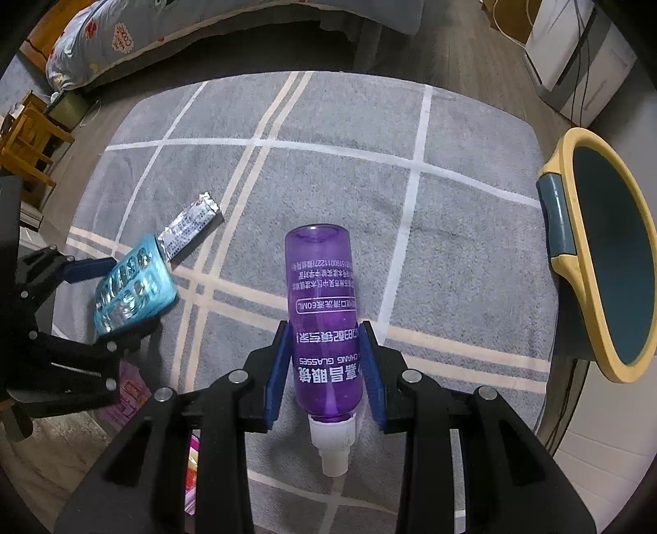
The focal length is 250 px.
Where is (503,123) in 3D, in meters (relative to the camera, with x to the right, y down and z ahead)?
(0.165, -0.136, 0.161)

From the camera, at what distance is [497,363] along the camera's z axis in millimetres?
124

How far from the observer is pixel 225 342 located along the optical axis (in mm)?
151

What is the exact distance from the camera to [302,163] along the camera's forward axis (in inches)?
6.80

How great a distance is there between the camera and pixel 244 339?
0.15 metres

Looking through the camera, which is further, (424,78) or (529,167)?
(424,78)

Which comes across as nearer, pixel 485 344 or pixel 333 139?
pixel 485 344

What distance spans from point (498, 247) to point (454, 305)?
5.3 centimetres

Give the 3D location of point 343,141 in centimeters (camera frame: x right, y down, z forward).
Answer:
(1.3, -9.6, 17.3)

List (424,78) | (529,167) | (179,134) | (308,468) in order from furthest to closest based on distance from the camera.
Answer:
(424,78) → (179,134) → (529,167) → (308,468)

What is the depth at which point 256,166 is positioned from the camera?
17.7 centimetres

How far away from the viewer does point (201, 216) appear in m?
0.16

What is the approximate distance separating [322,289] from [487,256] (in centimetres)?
11.5

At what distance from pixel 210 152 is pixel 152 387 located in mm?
202

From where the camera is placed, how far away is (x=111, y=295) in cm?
15.6

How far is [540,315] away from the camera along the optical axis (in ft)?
0.40

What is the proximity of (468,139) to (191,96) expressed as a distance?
0.956 ft

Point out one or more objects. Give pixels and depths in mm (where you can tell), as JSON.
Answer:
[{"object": "purple bottle", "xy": [322, 312], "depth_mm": 103}, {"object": "yellow-rimmed bin", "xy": [575, 263]}]
